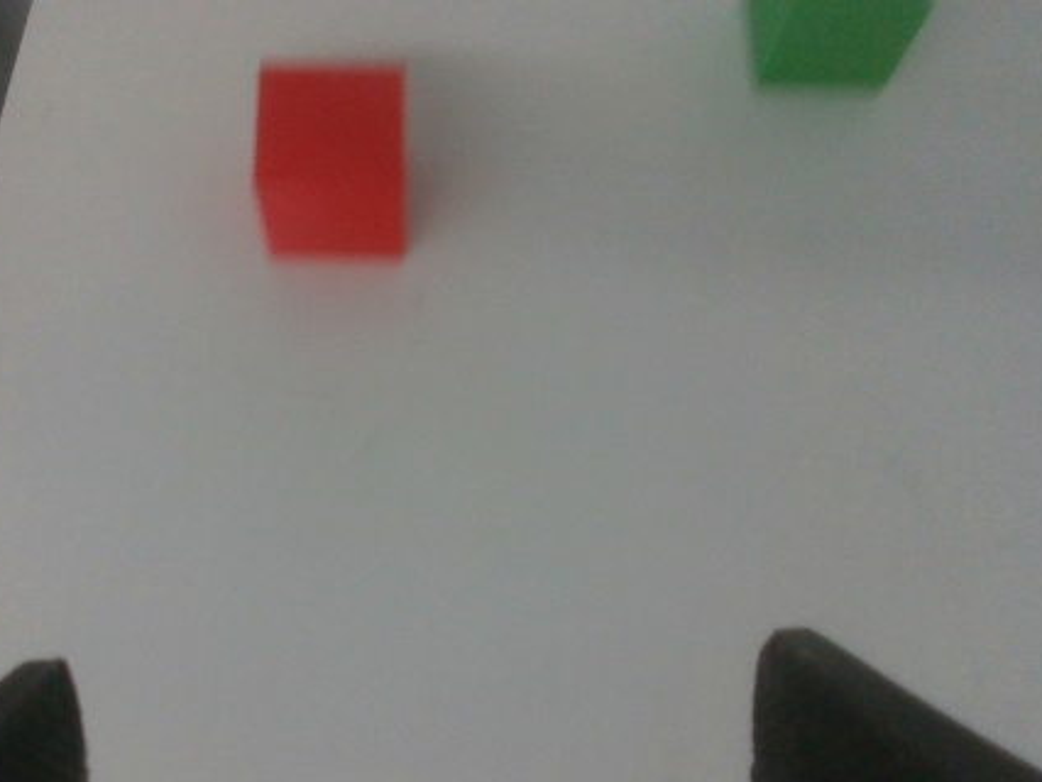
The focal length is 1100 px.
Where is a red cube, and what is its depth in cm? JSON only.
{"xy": [331, 108], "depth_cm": 36.2}
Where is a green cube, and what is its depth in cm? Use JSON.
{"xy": [825, 40], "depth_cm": 40.2}
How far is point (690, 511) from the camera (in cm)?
36.6
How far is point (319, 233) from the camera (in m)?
0.383
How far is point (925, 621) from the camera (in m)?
0.352
